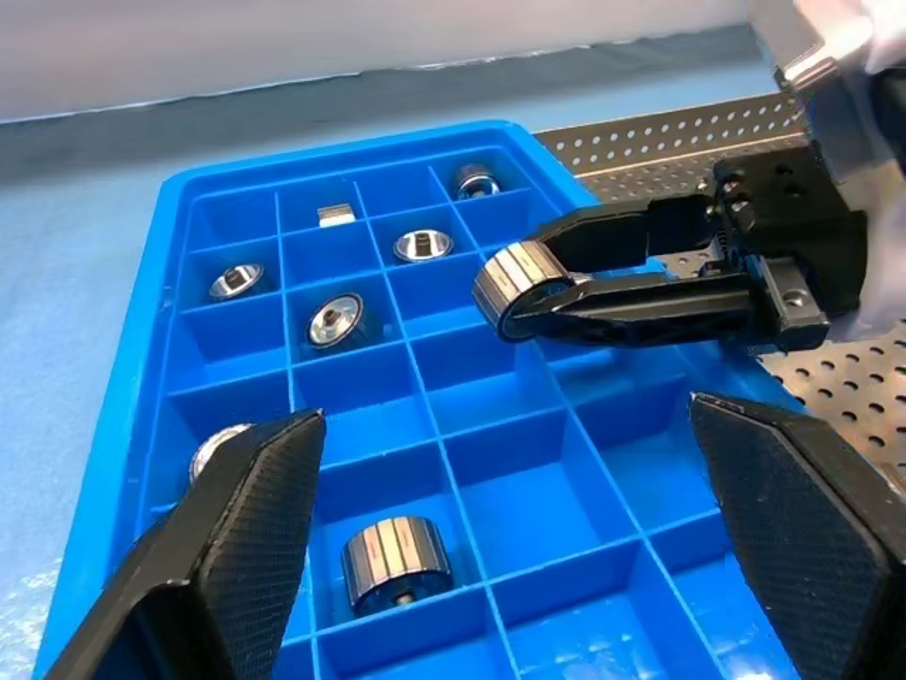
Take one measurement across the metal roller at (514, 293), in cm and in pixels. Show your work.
Real size ~ 3.1 cm
Opposite edges: (489, 319), (553, 255)
Size in the image = sqrt((553 - 489)**2 + (319 - 255)**2) = 91 px
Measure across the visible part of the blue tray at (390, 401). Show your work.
Real size ~ 23.7 cm
Opposite edges: (105, 401), (793, 401)
Size in the image = 793 - 105 = 688 px
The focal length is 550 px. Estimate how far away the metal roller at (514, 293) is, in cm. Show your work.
Depth = focal length * real size / size in the image = 550 * 3.1 / 91 = 18.7 cm
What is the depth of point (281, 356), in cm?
27.9
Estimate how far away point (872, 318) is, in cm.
15.7
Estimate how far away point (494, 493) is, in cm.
21.6
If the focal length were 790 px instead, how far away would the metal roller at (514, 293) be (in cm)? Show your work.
Depth = focal length * real size / size in the image = 790 * 3.1 / 91 = 26.9 cm
